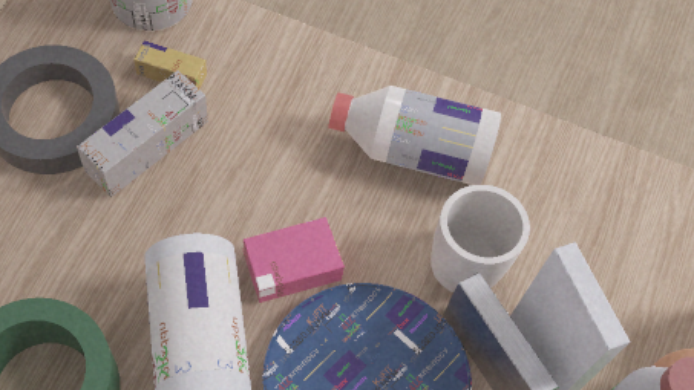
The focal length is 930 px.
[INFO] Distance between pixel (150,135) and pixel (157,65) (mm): 84 mm
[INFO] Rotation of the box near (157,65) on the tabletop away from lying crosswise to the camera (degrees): 19°
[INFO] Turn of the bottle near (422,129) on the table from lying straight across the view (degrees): 15°
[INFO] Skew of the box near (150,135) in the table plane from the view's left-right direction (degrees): 46°
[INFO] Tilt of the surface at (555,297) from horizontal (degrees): 90°
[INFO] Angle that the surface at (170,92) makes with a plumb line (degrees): 90°
